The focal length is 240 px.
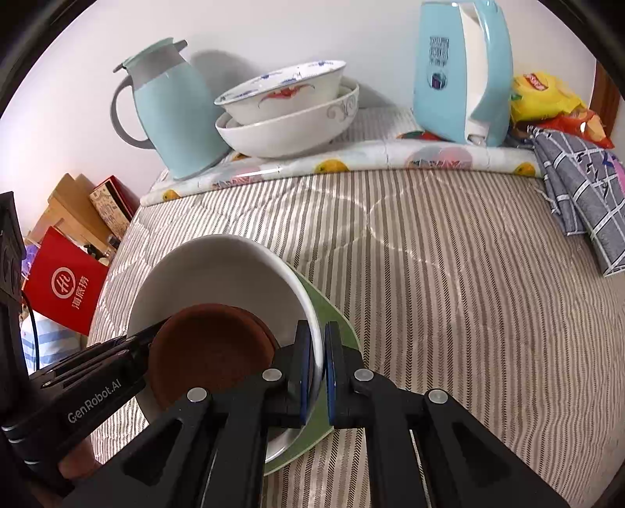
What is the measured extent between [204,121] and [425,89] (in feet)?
1.022

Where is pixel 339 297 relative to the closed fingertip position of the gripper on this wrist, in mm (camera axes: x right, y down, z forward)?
(16, -12, 57)

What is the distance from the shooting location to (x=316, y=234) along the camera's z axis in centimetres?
22.2

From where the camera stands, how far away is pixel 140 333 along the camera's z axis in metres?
0.110

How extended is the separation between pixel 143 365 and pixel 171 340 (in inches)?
0.87

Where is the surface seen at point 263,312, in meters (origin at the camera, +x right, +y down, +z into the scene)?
(-0.032, 0.027, 0.139)

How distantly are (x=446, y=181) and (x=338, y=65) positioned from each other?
20.8 cm

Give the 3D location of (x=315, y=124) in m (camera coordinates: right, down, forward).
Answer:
(-0.002, -0.147, 0.218)

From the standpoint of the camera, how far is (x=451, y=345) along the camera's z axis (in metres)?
0.148

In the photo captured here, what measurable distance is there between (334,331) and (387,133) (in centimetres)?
29.4

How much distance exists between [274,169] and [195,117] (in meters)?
0.167

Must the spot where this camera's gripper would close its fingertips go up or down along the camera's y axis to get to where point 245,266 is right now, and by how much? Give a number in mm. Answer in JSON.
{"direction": "up", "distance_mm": 36}

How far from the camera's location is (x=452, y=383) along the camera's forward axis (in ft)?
0.442

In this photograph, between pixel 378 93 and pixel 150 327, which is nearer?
pixel 150 327

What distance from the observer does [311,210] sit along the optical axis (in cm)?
23.8

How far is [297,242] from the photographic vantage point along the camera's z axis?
223mm

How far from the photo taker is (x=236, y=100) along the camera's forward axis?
0.658 feet

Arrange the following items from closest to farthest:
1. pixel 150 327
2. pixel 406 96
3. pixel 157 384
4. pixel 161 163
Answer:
1. pixel 157 384
2. pixel 150 327
3. pixel 406 96
4. pixel 161 163

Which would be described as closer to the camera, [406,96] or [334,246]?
[334,246]

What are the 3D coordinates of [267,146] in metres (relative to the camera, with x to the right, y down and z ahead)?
(-0.056, -0.133, 0.239)

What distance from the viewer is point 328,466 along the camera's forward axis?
4.83 inches

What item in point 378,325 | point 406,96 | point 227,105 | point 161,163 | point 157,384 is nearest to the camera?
point 157,384

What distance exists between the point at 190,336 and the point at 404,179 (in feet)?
0.796

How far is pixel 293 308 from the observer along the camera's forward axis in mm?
126

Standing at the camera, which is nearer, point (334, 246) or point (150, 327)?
point (150, 327)

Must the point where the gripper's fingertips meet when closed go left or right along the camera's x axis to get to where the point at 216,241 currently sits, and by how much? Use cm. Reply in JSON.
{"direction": "left", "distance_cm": 5.5}

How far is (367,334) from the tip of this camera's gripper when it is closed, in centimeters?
5.4
